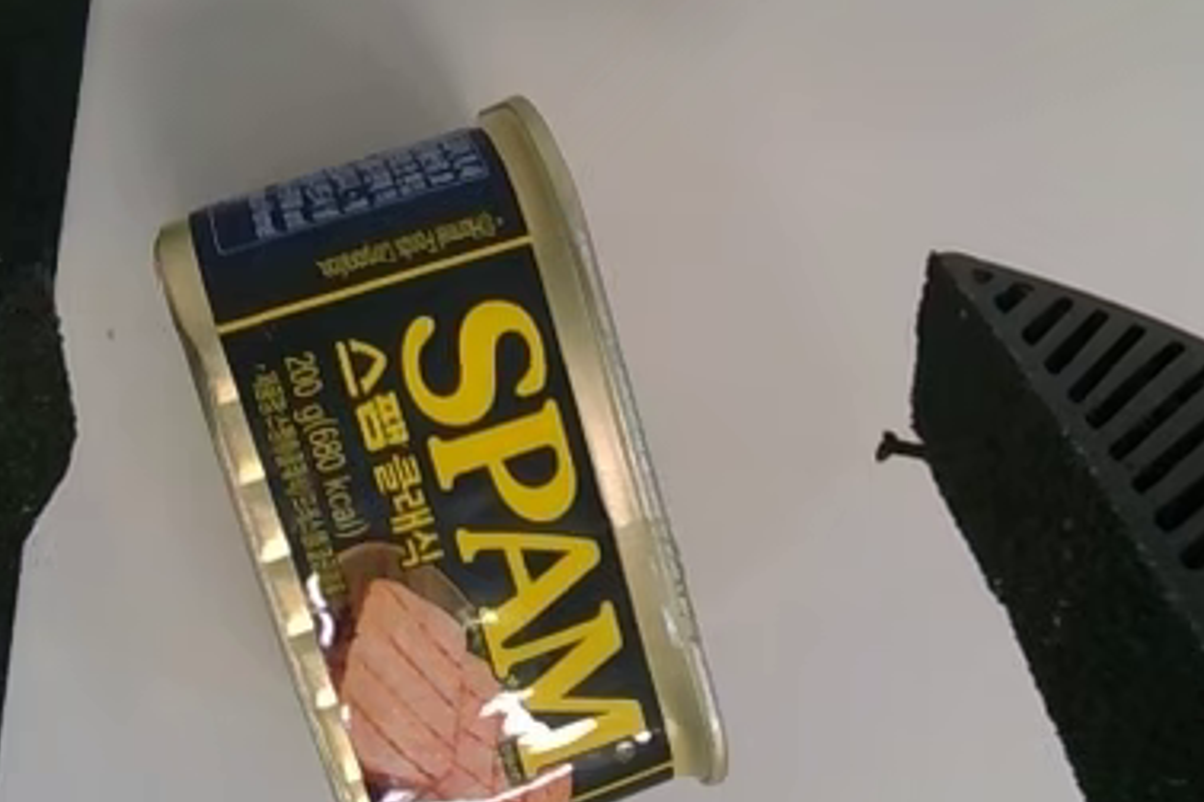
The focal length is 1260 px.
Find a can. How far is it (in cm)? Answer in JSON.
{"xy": [394, 314], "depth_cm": 12.6}
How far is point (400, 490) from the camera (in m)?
0.127
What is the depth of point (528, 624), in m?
0.131
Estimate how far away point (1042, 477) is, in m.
0.096
